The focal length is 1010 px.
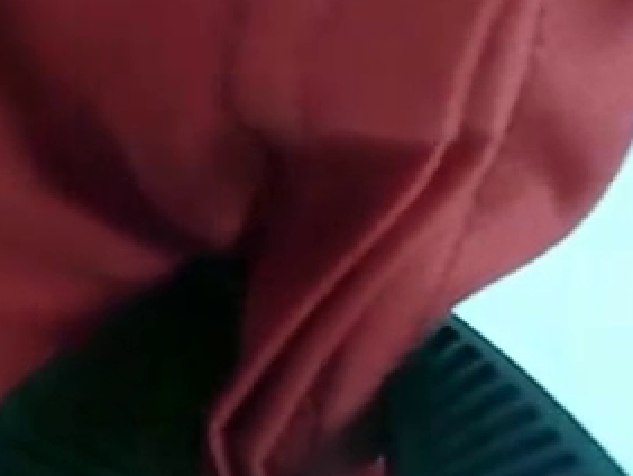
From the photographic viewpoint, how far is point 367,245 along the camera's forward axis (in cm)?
10.5

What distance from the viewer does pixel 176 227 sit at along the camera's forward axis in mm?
119

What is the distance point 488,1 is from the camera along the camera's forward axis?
94mm

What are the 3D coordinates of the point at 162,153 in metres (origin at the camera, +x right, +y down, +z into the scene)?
(-0.017, -0.009, 0.111)

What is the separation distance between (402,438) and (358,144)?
30 mm

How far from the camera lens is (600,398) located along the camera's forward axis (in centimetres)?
15.9

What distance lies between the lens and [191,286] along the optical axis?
0.122m

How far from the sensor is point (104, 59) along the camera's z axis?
0.108m

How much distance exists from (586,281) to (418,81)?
0.068 m

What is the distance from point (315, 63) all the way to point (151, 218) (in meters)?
0.030

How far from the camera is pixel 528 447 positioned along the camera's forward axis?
99 millimetres

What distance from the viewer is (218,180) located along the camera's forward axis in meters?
0.112

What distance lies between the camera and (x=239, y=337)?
115 millimetres

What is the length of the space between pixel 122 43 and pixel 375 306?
0.129 ft

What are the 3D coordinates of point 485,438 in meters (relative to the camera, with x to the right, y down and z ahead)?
(0.017, 0.019, 0.100)

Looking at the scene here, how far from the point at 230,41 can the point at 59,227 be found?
0.032 metres

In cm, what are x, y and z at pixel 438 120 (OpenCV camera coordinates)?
(1.2, -1.2, 9.9)

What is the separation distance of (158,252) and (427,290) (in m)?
0.033
